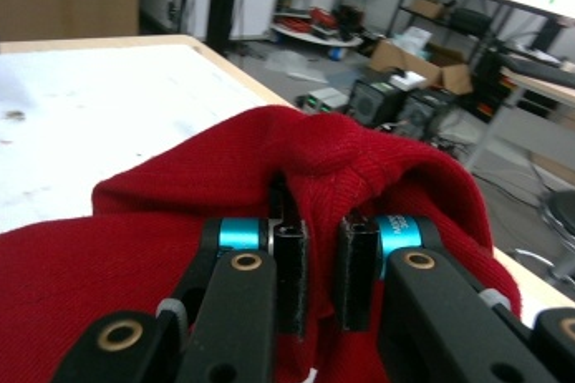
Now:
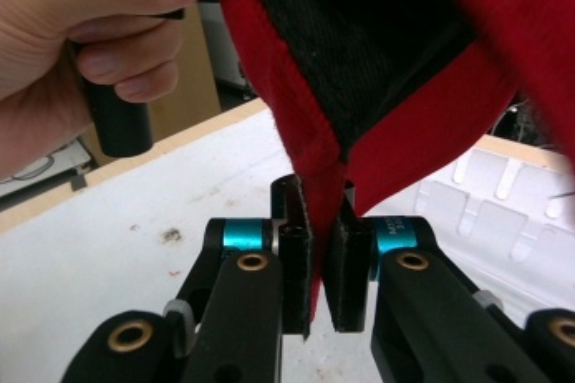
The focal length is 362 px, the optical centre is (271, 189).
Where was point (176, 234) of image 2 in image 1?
[20, 115]
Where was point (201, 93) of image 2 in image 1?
[119, 19]
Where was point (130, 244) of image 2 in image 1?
out of view
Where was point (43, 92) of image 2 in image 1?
out of view
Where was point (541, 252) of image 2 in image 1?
hidden
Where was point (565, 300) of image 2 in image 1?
hidden
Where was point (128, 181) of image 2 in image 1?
out of view
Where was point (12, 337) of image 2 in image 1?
out of view
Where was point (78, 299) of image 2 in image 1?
out of view
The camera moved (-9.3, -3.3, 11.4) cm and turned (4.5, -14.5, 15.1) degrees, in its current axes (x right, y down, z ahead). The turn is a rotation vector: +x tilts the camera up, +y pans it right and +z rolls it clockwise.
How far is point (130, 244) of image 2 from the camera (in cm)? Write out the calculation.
In image 1: out of view, so can't triangulate
Estimated depth: about 37.4 cm
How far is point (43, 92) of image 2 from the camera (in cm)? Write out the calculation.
In image 1: out of view, so can't triangulate
Estimated depth: about 14.1 cm
